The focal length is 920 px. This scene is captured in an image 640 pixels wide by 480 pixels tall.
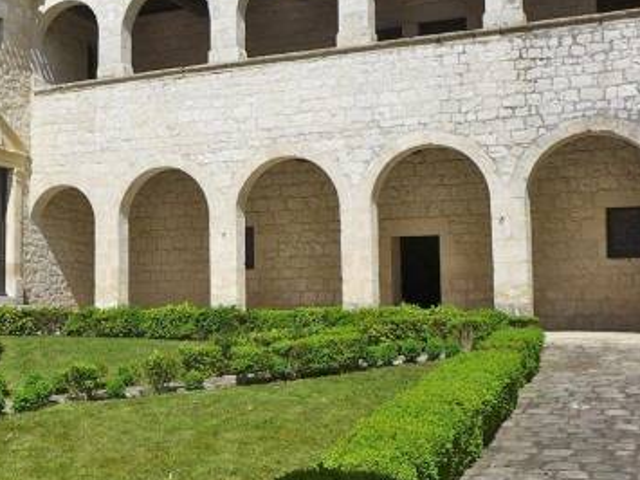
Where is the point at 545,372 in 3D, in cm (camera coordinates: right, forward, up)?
(265, 1167, -159)

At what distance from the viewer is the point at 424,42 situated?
16797mm

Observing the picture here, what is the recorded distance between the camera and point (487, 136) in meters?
16.4

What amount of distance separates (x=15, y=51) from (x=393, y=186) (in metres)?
8.60

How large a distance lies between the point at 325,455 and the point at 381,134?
36.9 feet

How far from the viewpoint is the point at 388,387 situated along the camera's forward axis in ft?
33.5

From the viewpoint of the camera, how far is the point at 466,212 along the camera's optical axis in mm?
19520

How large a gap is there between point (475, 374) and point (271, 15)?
14.0 meters

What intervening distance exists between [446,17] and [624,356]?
9378mm

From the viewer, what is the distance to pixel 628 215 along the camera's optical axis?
62.2 ft

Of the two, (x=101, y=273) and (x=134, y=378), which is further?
(x=101, y=273)

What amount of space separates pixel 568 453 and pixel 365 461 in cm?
252

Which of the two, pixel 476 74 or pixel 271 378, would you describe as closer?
pixel 271 378

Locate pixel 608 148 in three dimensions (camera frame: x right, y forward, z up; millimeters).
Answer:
(5492, 18962, 1777)

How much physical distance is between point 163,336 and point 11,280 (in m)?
4.30

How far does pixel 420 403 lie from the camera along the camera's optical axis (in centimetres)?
774

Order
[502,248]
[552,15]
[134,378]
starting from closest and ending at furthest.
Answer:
[134,378]
[502,248]
[552,15]

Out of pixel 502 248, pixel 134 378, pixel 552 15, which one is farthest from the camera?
pixel 552 15

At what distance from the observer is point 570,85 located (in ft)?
52.5

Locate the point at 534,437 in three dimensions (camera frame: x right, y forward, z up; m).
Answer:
(1.79, 8.26, -1.68)

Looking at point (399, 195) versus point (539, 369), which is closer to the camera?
point (539, 369)

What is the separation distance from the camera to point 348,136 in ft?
56.2

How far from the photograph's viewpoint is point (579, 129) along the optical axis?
15.9m
